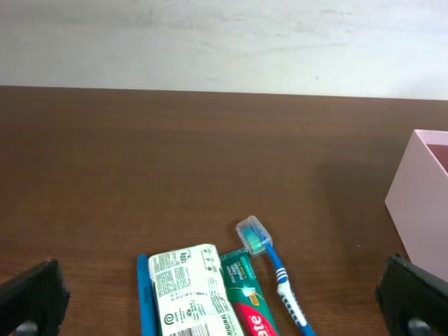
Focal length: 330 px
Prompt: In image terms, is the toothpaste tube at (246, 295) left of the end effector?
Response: no

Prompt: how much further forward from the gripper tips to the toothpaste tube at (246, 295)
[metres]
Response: 0.107 metres

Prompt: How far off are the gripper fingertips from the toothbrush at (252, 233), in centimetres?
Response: 21.6 centimetres

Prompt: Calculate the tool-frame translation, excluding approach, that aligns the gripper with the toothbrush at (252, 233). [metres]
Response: 0.025 metres right, then 0.124 metres down

